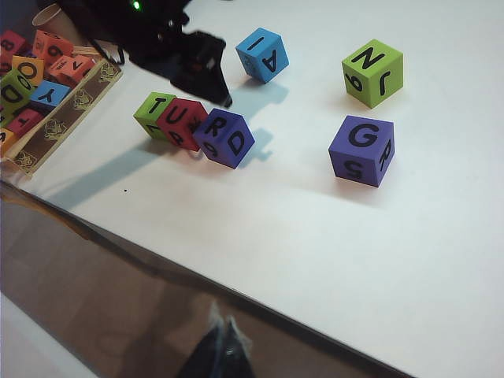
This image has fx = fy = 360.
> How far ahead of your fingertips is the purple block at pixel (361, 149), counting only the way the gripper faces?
Roughly 10.7in ahead of the tips.
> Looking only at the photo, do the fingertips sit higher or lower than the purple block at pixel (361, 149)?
The fingertips are lower in the photo.
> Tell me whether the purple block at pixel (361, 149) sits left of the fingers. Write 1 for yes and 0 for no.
0
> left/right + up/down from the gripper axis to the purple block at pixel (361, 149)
It's 4.3in to the right and 3.0in down in the gripper's frame.
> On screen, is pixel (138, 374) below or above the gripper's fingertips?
In the frame, pixel (138, 374) is below the gripper's fingertips.
